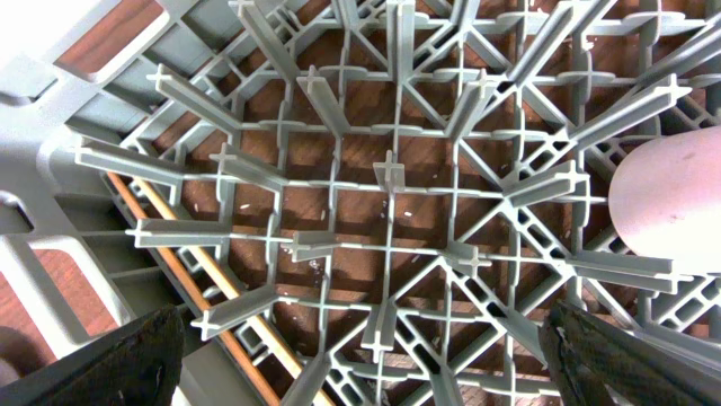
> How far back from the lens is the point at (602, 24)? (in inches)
Roughly 8.8in.
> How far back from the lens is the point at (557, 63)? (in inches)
Roughly 9.4in.
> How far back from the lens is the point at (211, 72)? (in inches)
Roughly 10.1in.
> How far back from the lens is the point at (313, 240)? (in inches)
Roughly 7.9in.
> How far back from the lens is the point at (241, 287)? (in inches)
Roughly 9.7in.
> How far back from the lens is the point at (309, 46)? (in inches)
Roughly 10.3in.
